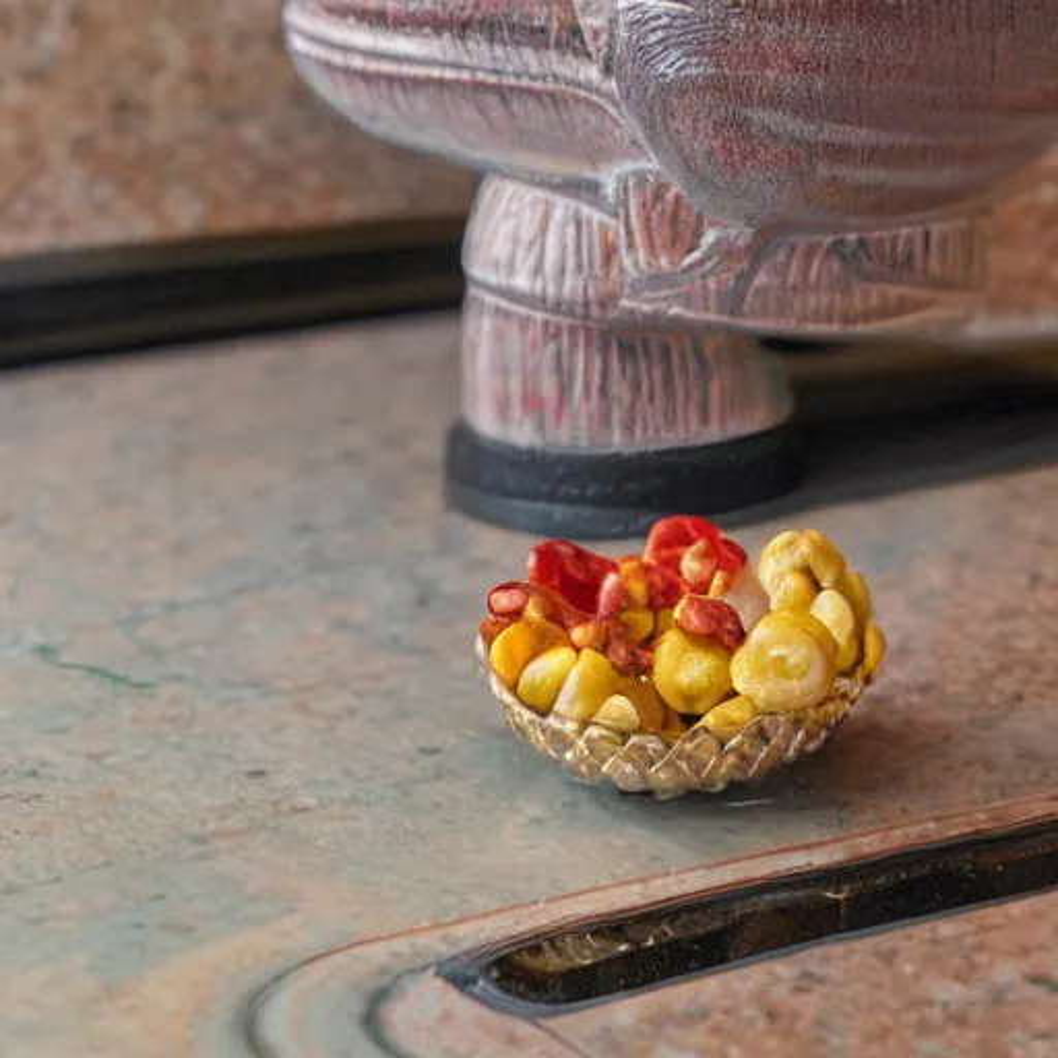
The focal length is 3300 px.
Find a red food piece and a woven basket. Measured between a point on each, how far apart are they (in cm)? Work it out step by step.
Red food piece: at (569, 573), depth ≈ 42.8 cm
Woven basket: at (685, 753), depth ≈ 40.7 cm
Offset across the image ≈ 2.6 cm
Depth offset = 42.8 − 40.7 = 2.1 cm
Distance = √(offset across the image² + depth offset²) = √(2.6² + 2.1²) = 3.3 cm
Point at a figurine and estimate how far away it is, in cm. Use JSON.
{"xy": [680, 658], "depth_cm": 40.9}
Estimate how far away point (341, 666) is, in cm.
46.6
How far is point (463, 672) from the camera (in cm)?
46.3
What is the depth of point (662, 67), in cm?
45.5
